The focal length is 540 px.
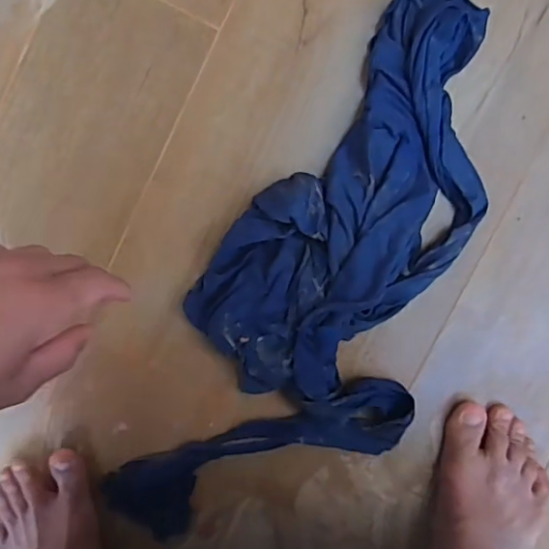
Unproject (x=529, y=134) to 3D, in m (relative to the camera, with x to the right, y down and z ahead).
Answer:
(0.225, -0.124, 0.493)

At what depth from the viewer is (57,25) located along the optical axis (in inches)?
18.18

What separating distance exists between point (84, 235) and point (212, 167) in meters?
0.13

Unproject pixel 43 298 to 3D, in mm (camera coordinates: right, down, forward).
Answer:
(-119, 12, 271)

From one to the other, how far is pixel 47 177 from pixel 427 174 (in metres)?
0.34

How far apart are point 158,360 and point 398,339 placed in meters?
0.22

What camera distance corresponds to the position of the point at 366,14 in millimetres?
474

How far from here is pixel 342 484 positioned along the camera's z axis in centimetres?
52.5

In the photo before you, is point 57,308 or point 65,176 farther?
point 65,176

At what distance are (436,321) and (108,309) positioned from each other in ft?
0.99

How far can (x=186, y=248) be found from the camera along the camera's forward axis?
49.0 centimetres

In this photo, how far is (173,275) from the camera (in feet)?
1.61

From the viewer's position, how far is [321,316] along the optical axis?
45.9 centimetres

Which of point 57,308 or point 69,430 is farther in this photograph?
point 69,430

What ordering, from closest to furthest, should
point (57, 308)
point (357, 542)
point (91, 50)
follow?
point (57, 308), point (91, 50), point (357, 542)

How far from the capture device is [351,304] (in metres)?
0.46

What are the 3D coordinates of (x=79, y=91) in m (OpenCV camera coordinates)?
(-0.174, -0.164, 0.468)

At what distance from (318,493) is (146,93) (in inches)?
15.95

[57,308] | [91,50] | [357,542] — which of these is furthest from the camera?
[357,542]

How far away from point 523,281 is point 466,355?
0.08m

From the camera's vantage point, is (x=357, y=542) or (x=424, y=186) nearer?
(x=424, y=186)

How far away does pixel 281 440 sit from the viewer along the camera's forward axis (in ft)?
1.63

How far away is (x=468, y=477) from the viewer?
1.627 feet
